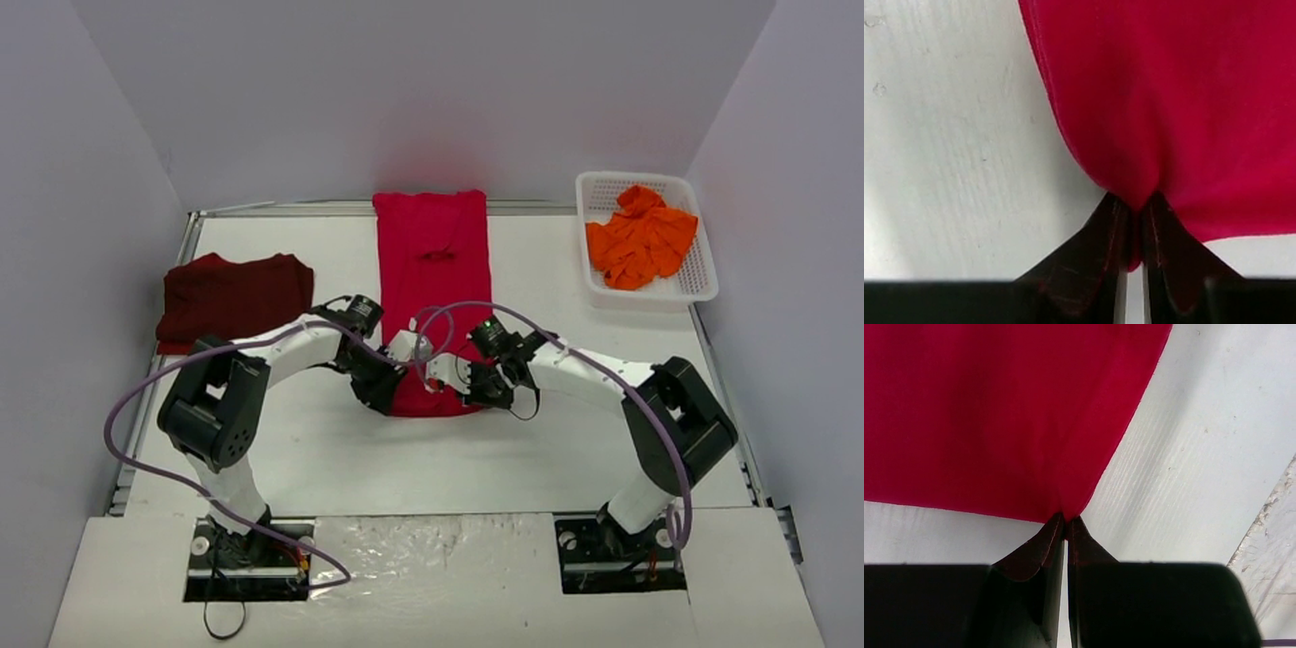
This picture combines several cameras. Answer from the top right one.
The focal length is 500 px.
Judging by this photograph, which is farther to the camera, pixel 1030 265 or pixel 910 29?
pixel 1030 265

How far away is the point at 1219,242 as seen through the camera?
0.530 ft

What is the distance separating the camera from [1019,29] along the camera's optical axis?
12.6cm

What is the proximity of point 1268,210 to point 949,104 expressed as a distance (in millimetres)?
99

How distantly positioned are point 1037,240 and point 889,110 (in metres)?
0.058

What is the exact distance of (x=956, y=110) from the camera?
13.5 centimetres

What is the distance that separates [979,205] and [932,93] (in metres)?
0.036

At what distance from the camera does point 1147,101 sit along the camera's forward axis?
129 mm

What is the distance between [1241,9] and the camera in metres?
0.119

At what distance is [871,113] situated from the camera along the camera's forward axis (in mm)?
135

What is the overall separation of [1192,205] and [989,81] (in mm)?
69

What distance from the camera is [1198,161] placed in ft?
0.451

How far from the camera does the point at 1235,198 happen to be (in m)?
0.147

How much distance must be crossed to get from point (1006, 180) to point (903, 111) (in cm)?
3.4

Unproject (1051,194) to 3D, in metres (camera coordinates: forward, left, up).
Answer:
(0.150, 0.008, -0.009)

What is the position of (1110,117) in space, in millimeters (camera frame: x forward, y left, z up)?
(131, -8, 12)

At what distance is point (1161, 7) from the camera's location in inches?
4.71

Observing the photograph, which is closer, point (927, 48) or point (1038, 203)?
point (927, 48)

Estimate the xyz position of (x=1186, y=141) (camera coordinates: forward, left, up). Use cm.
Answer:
(13.4, -2.9, 0.6)

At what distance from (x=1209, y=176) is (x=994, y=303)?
0.115 meters

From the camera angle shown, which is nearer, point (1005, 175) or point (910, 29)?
point (910, 29)
